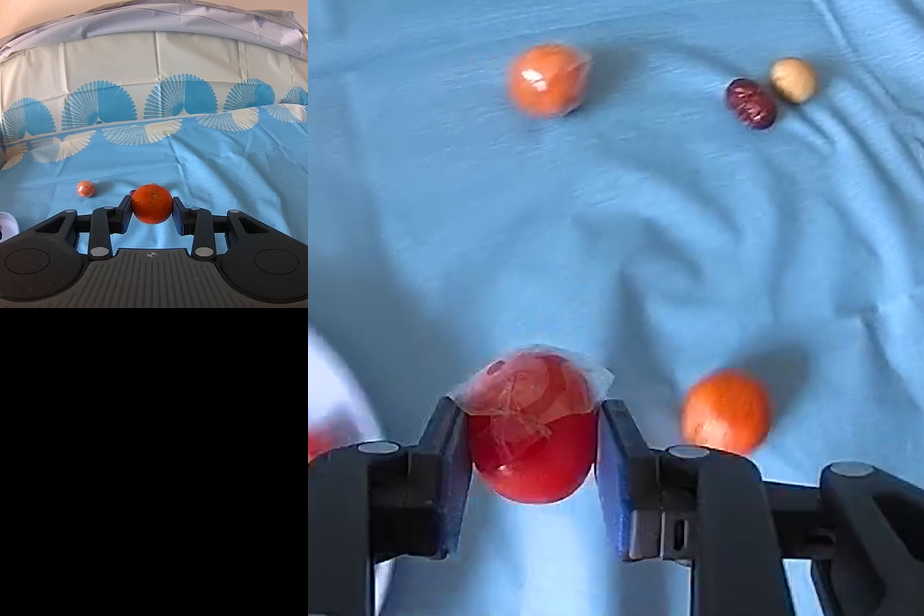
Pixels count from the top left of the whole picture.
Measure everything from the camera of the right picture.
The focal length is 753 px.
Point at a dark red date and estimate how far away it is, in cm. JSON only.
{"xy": [751, 104], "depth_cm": 38.5}
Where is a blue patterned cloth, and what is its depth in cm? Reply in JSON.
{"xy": [458, 188], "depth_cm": 35.4}
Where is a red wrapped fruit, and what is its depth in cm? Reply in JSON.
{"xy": [531, 431], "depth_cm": 13.4}
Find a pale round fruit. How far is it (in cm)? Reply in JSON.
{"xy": [793, 78], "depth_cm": 39.8}
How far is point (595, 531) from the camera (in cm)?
26.6
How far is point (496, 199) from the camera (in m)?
0.35
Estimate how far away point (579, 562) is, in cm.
26.1
